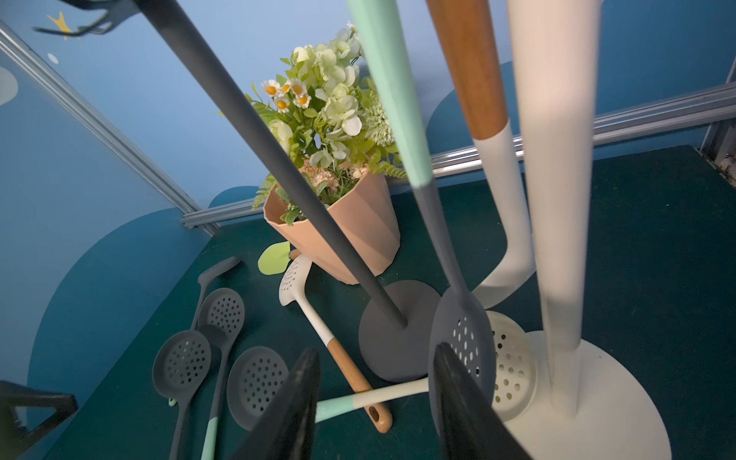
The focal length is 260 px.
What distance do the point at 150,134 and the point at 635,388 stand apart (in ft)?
3.235

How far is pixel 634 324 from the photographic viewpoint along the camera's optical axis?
27.4 cm

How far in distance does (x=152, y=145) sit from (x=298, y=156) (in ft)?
2.003

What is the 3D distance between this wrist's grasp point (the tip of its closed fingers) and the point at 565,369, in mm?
183

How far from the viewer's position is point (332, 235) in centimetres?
25.0

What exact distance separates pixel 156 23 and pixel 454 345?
0.230m

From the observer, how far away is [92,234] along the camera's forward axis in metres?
0.643

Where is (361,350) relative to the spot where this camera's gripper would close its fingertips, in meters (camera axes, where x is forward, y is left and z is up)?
(0.284, 0.011, -0.135)

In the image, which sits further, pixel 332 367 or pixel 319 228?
pixel 332 367

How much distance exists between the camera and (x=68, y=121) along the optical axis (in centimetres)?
62.5

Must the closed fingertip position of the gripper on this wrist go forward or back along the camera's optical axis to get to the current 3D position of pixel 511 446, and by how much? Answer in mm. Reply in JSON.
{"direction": "back", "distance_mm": 39}

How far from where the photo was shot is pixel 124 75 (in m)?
0.564

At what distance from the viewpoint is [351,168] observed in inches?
14.45

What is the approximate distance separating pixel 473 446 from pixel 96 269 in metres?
0.916

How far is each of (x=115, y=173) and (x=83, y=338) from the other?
0.386m

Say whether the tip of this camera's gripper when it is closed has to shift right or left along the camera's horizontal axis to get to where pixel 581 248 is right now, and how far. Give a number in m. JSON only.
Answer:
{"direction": "right", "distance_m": 0.092}

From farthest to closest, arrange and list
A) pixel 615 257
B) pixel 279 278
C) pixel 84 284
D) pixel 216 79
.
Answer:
pixel 84 284
pixel 279 278
pixel 615 257
pixel 216 79

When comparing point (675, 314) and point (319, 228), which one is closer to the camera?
point (319, 228)

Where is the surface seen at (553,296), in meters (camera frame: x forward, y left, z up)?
(0.137, -0.098, -0.041)

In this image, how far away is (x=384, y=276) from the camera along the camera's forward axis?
1.497ft

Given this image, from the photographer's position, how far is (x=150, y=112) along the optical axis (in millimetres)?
618

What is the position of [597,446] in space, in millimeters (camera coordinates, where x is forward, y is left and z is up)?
(227, -201, -191)

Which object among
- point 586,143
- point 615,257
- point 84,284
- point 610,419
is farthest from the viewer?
point 84,284

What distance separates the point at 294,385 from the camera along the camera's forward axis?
0.073 metres

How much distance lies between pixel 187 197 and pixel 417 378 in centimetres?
83.4

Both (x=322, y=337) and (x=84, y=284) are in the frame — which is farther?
(x=84, y=284)

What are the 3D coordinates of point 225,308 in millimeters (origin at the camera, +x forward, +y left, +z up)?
(530, 294, -177)
